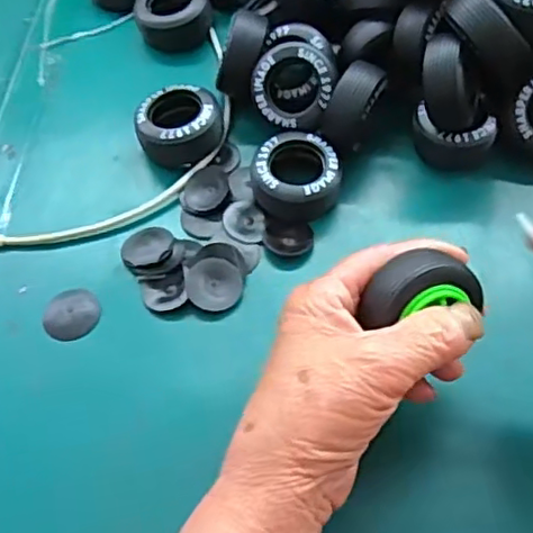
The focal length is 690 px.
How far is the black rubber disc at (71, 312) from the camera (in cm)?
35.0
